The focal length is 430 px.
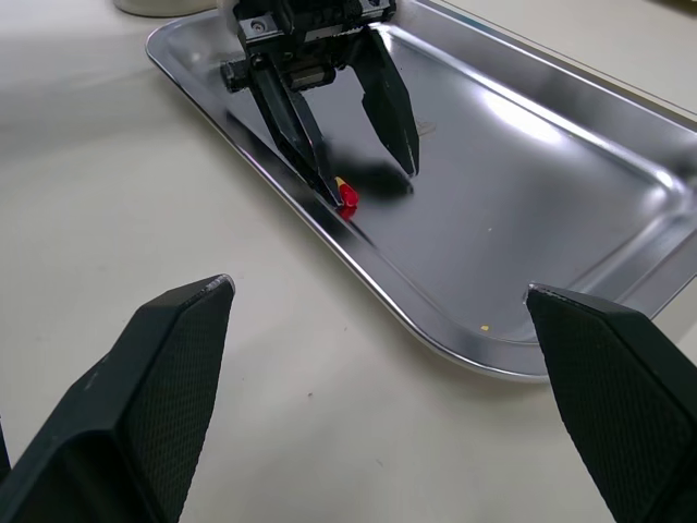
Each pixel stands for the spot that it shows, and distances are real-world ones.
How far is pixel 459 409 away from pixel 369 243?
0.080 meters

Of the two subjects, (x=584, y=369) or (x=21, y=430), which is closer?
(x=584, y=369)

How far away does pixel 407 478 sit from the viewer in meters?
0.129

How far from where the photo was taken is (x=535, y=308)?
3.98 inches

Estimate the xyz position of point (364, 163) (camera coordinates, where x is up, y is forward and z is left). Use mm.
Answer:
(54, 235, -9)

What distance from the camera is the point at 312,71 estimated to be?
223 mm

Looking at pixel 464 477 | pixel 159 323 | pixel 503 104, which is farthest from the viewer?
pixel 503 104

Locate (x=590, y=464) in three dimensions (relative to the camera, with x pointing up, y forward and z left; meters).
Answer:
(-0.037, 0.077, -0.045)

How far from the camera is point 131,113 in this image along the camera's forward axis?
0.267m

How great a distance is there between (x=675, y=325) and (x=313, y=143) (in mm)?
171

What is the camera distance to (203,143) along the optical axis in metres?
0.250

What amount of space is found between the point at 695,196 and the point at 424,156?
0.138 metres

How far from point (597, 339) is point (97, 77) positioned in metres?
0.340

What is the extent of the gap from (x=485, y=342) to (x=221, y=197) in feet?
0.495

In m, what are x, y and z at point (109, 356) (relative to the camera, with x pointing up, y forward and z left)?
(-0.014, 0.064, 0.036)

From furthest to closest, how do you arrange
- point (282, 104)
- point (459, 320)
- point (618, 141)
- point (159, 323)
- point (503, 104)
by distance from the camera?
point (503, 104)
point (618, 141)
point (282, 104)
point (459, 320)
point (159, 323)

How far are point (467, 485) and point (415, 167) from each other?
0.477ft

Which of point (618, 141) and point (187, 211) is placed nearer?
point (187, 211)

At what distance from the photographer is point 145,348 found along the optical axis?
0.066 metres

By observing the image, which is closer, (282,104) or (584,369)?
(584,369)

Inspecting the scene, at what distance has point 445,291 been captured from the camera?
0.574ft

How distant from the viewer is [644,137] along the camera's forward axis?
0.766 ft

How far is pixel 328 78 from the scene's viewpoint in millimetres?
230
